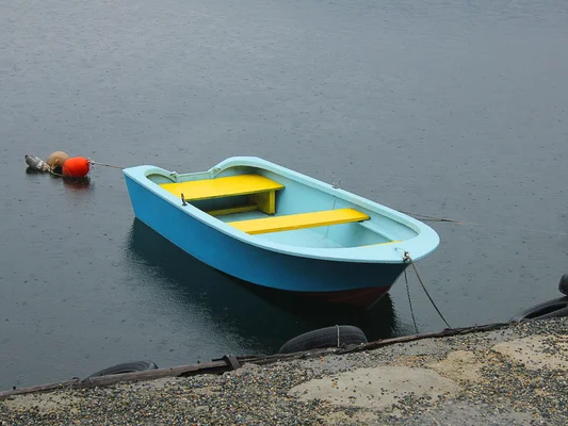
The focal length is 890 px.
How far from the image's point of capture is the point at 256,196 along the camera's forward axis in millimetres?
13534

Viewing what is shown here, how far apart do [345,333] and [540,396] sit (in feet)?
7.02

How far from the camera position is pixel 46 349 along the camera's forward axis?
33.1ft

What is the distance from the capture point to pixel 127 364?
878 cm

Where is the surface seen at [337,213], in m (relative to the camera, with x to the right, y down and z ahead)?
(0.69, 0.01, 11.66)

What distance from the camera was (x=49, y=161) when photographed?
16132 mm

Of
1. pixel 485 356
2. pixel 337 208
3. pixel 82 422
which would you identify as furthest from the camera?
pixel 337 208

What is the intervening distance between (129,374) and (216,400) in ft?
3.13

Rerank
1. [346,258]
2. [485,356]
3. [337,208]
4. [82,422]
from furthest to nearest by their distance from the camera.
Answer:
[337,208], [346,258], [485,356], [82,422]

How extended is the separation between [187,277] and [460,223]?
4474 mm

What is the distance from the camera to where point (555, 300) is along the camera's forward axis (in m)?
10.1

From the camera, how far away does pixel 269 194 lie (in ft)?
43.6

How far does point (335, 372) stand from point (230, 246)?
358cm

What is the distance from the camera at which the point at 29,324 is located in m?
10.6

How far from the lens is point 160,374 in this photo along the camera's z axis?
8.03 metres

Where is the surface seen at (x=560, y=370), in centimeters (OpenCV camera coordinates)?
(251, 143, 810)

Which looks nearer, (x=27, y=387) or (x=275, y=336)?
(x=27, y=387)

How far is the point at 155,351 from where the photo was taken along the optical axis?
33.0ft

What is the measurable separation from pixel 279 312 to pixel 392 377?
131 inches

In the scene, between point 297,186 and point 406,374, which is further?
point 297,186

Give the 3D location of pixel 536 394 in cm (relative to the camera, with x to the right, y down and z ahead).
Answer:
(216, 156, 764)

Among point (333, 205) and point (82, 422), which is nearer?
point (82, 422)

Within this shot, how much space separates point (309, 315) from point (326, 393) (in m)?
3.31
